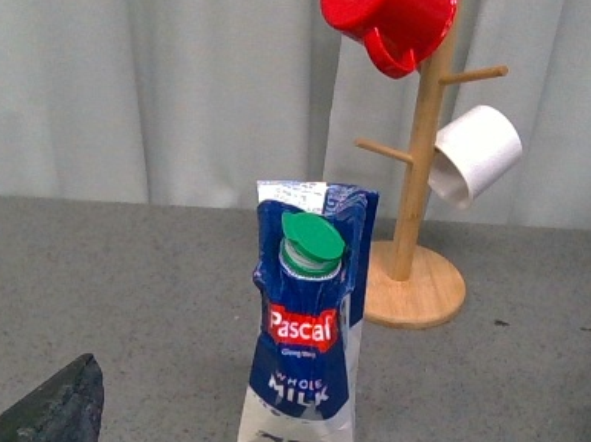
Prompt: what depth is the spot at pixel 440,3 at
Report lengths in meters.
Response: roughly 0.425 m

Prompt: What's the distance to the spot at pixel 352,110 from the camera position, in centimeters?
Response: roughly 63.9 cm

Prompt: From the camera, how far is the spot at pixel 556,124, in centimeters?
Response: roughly 66.2 cm

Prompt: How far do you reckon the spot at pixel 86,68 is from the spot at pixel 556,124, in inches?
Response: roughly 19.6 in

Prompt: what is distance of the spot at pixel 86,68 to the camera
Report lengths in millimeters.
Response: roughly 644 mm

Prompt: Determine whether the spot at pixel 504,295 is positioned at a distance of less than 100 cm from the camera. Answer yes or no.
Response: yes

